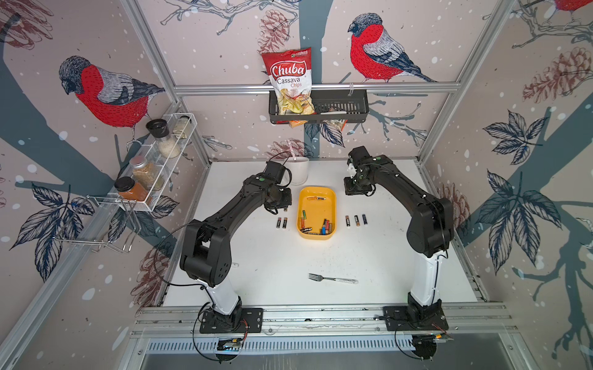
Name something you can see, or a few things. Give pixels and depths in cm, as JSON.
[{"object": "pink straw", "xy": [292, 154], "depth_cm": 109.9}, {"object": "silver fork", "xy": [318, 277], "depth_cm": 83.6}]
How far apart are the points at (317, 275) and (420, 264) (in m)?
0.377
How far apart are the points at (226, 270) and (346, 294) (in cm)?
50.2
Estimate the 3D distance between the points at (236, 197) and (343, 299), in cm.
55.4
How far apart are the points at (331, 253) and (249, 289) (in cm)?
33.6
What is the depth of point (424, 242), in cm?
53.3
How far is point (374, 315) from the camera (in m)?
0.779
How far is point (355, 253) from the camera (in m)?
0.900
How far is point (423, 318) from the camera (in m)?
0.646
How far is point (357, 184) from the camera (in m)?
0.812
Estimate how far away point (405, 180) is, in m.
0.611
